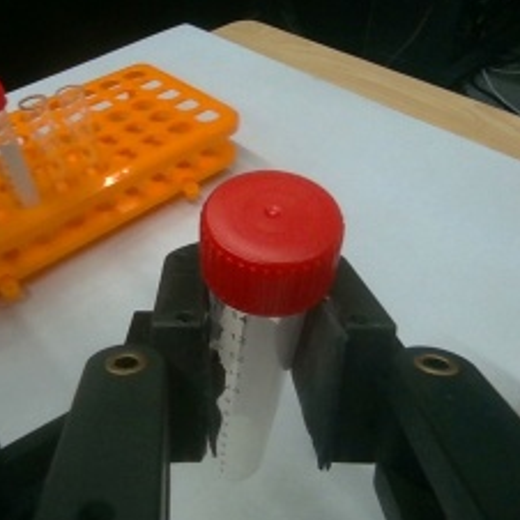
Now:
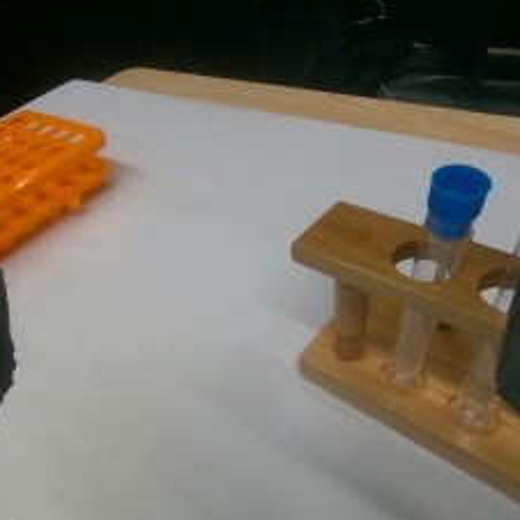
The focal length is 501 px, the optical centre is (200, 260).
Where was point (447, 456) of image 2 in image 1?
out of view
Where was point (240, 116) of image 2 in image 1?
[381, 115]
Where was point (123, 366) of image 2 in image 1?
hidden
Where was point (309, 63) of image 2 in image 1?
[416, 34]
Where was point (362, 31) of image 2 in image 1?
[480, 7]
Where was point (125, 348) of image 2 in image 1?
hidden
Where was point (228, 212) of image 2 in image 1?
[368, 243]
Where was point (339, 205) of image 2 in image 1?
out of view
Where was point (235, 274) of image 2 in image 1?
hidden
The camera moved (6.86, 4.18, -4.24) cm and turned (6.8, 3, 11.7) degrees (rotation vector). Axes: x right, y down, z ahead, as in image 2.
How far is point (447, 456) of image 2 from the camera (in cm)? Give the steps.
Match in image 1: out of view, so can't triangulate
Depth ≈ 20.2 cm
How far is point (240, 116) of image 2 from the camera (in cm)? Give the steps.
Match in image 1: (381, 115)
Lens distortion: small
With the camera's turn undone = (381, 115) rotated by (-6.8, -3, -11.7) degrees = (322, 150)
Parallax in x = 322 − 240 = 82 px
Pixels from centre = 322 − 200 = 122 px
Depth = (focal length × move right − pixels from centre × move ahead) / parallax = (501 × 6.86 − 122 × (-4.24)) / 82 = (3436.86 − (-517.28)) / 82 = 3954.14 / 82 = 48.2 cm
